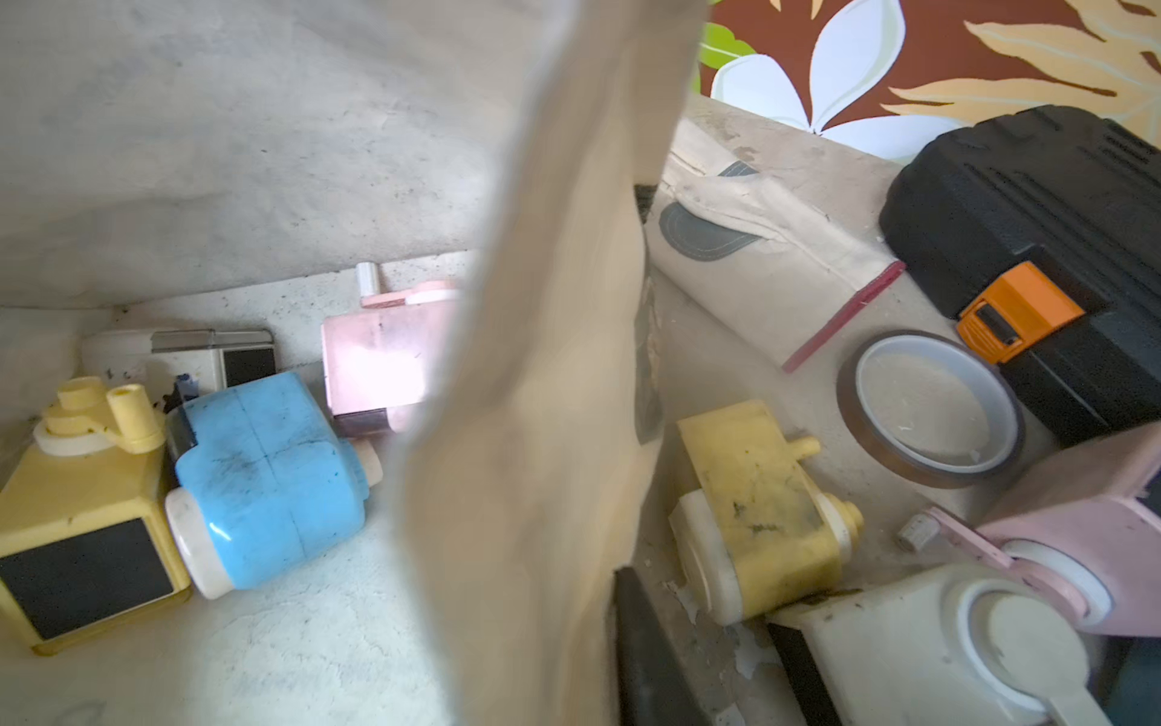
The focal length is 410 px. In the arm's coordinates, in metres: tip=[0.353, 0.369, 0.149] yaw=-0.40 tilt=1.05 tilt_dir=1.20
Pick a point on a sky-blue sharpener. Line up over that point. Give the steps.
Sky-blue sharpener: at (263, 478)
Where the gripper would land: (593, 624)
Gap right in the picture ≈ -0.143 m
Gap up in the picture ≈ 0.047 m
Picture right, in the arm's axes = (cos(yaw), sin(yaw)) = (cos(-0.40), sin(-0.40)) = (0.921, -0.389)
Picture up, in the arm's axes = (-sin(yaw), cos(yaw)) = (0.389, 0.921)
Move = gap right × picture right + gap up × picture up = -0.143 × (0.921, -0.389) + 0.047 × (0.389, 0.921) = (-0.113, 0.099) m
New position = tip + move = (0.353, 0.369) + (-0.113, 0.099) = (0.240, 0.468) m
Distance to move = √((-0.113)² + 0.099²) = 0.150 m
Lined up before moving (within 0.02 m)? 0.150 ≥ 0.02, so no
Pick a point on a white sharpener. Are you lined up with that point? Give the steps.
White sharpener: at (144, 359)
Where the gripper would land: (593, 624)
Gap right in the picture ≈ -0.237 m
Gap up in the picture ≈ 0.109 m
Picture right, in the arm's axes = (cos(yaw), sin(yaw)) = (cos(-0.40), sin(-0.40)) = (0.921, -0.389)
Picture up, in the arm's axes = (-sin(yaw), cos(yaw)) = (0.389, 0.921)
Move = gap right × picture right + gap up × picture up = -0.237 × (0.921, -0.389) + 0.109 × (0.389, 0.921) = (-0.176, 0.193) m
New position = tip + move = (0.353, 0.369) + (-0.176, 0.193) = (0.177, 0.562) m
Distance to move = √((-0.176)² + 0.193²) = 0.261 m
Lined up (within 0.02 m)? 0.261 ≥ 0.02, so no
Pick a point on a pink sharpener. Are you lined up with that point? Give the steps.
Pink sharpener: at (383, 359)
Where the gripper would land: (593, 624)
Gap right in the picture ≈ -0.108 m
Gap up in the picture ≈ 0.109 m
Picture right, in the arm's axes = (cos(yaw), sin(yaw)) = (cos(-0.40), sin(-0.40)) = (0.921, -0.389)
Picture up, in the arm's axes = (-sin(yaw), cos(yaw)) = (0.389, 0.921)
Move = gap right × picture right + gap up × picture up = -0.108 × (0.921, -0.389) + 0.109 × (0.389, 0.921) = (-0.057, 0.142) m
New position = tip + move = (0.353, 0.369) + (-0.057, 0.142) = (0.296, 0.511) m
Distance to move = √((-0.057)² + 0.142²) = 0.153 m
Lined up (within 0.02 m)? 0.153 ≥ 0.02, so no
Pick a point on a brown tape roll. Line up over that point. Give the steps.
Brown tape roll: at (930, 409)
Where the gripper would land: (593, 624)
Gap right in the picture ≈ 0.206 m
Gap up in the picture ≈ 0.106 m
Picture right, in the arm's axes = (cos(yaw), sin(yaw)) = (cos(-0.40), sin(-0.40)) = (0.921, -0.389)
Picture up, in the arm's axes = (-sin(yaw), cos(yaw)) = (0.389, 0.921)
Move = gap right × picture right + gap up × picture up = 0.206 × (0.921, -0.389) + 0.106 × (0.389, 0.921) = (0.231, 0.017) m
New position = tip + move = (0.353, 0.369) + (0.231, 0.017) = (0.584, 0.386) m
Distance to move = √(0.231² + 0.017²) = 0.232 m
Lined up before moving (within 0.02 m)? 0.232 ≥ 0.02, so no
